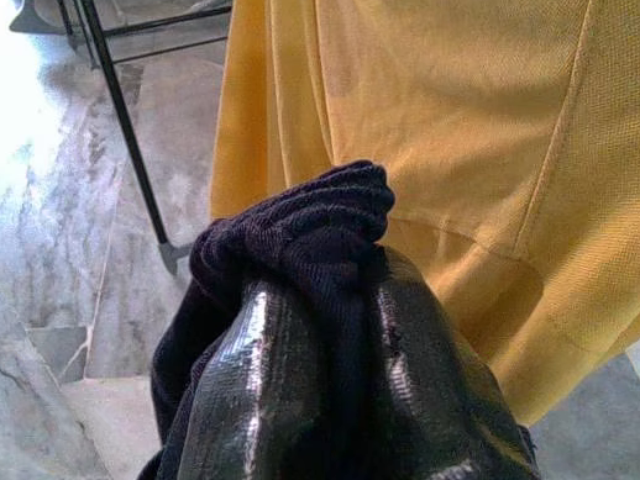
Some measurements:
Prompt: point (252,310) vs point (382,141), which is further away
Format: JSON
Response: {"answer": "point (382,141)"}

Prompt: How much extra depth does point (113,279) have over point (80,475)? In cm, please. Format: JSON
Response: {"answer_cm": 18.7}

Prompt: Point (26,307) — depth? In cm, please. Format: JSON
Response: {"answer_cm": 80.9}

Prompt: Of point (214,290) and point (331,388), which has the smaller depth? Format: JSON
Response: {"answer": "point (331,388)"}

